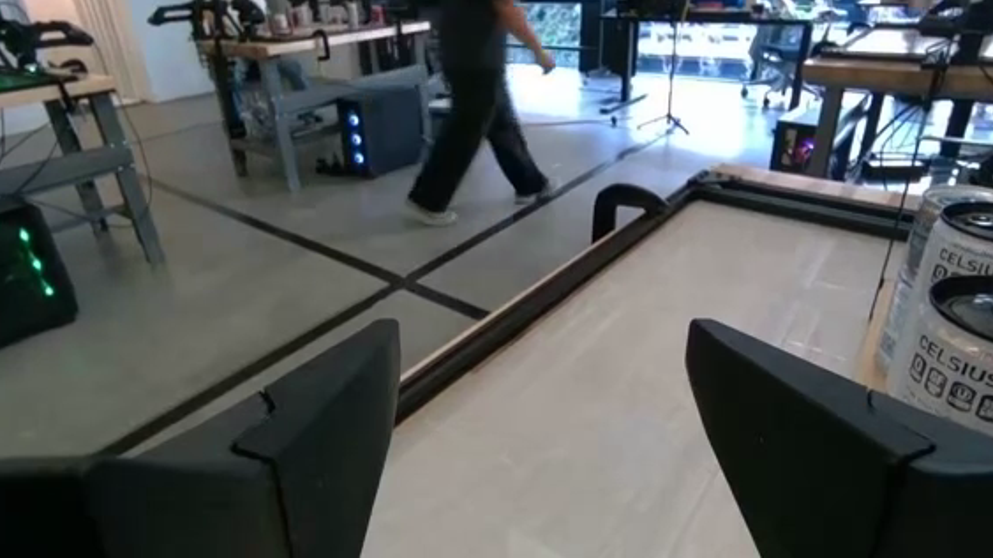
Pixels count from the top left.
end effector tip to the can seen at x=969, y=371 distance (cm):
18.9
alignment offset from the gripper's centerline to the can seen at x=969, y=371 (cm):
right 16.2 and down 5.7
